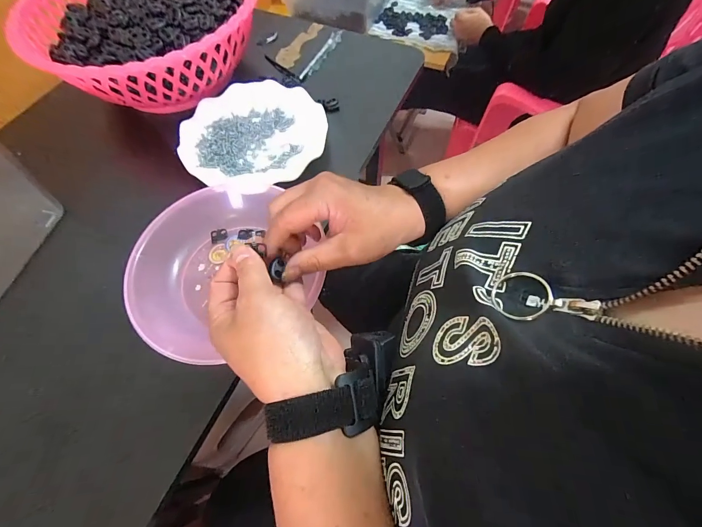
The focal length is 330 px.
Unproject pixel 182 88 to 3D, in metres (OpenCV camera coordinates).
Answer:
(-0.210, -0.217, 0.412)

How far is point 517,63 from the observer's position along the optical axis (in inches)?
34.93

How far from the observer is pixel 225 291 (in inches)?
9.74

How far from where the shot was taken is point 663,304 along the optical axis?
0.144 meters

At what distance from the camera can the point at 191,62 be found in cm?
38.5

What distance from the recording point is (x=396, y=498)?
0.182 meters

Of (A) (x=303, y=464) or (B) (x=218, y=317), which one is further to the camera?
(B) (x=218, y=317)

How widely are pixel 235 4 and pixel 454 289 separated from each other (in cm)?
47.8

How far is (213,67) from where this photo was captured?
1.375 feet

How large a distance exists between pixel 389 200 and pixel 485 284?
0.108 metres

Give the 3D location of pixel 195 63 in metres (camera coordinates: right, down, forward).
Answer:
(-0.183, -0.235, 0.390)

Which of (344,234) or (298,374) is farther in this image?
(344,234)

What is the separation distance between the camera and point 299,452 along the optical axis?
0.177 meters

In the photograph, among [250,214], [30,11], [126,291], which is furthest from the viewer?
[30,11]

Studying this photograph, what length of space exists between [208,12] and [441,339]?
482 millimetres

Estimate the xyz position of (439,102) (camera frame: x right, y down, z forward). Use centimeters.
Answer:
(27.6, -50.1, 103.4)

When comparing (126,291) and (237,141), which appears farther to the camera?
(237,141)

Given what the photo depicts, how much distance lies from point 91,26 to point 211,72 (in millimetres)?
170

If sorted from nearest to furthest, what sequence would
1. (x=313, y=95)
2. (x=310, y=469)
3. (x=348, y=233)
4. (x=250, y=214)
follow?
(x=310, y=469), (x=348, y=233), (x=250, y=214), (x=313, y=95)

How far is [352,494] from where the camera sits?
6.87 inches

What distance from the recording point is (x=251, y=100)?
0.458m

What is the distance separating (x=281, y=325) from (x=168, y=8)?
44.8 centimetres

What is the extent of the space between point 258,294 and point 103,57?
0.389m
